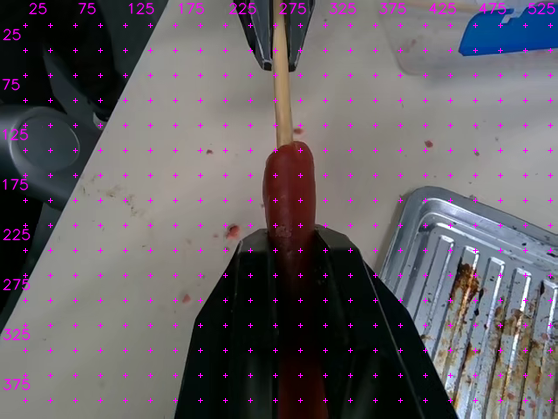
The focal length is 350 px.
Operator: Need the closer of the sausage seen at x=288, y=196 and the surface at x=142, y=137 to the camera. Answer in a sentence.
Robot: The sausage seen at x=288, y=196 is nearer the lens.
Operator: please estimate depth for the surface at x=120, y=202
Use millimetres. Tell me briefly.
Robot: About 178 millimeters from the camera.
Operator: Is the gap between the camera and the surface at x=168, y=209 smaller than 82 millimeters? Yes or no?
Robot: no
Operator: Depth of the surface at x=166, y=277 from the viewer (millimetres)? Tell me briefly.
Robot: Estimated at 163 millimeters.
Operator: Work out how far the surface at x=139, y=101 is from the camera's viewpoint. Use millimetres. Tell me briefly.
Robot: Close to 205 millimeters.
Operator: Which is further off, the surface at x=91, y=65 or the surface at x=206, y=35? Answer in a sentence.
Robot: The surface at x=91, y=65 is further away.
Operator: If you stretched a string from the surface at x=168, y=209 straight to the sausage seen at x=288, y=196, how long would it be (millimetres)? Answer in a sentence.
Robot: They're about 107 millimeters apart.
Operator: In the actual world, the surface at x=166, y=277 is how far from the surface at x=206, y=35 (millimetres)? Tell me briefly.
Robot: Close to 159 millimeters.
